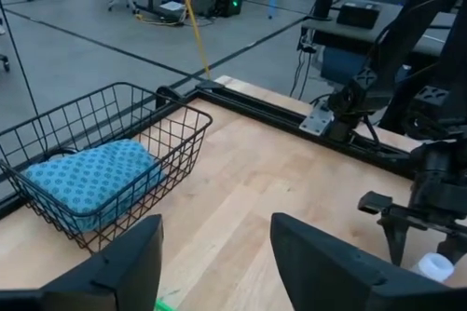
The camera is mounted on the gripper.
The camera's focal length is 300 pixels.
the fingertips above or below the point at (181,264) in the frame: above
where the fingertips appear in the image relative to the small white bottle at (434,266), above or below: above
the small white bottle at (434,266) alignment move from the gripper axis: right by 31.7 cm and down by 20.2 cm
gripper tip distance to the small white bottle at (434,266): 44.5 cm
